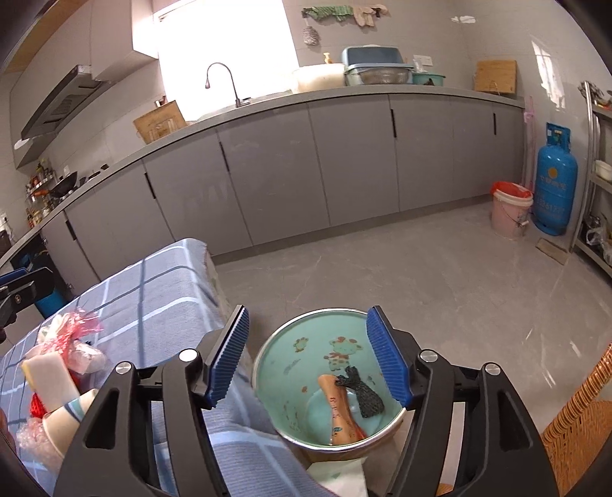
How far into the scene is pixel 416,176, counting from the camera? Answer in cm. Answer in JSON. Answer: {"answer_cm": 114.4}
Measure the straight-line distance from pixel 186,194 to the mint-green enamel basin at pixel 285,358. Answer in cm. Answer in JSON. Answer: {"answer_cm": 99.9}
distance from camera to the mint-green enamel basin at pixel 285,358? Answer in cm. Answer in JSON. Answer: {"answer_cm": 36.0}
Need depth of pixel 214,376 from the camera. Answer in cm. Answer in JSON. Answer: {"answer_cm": 6.6}
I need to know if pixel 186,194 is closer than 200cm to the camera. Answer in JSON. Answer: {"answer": true}
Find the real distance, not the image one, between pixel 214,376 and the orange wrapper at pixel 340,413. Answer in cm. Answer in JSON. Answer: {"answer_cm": 39.1}
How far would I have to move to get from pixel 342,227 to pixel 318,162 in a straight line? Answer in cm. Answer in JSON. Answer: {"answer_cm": 38.0}
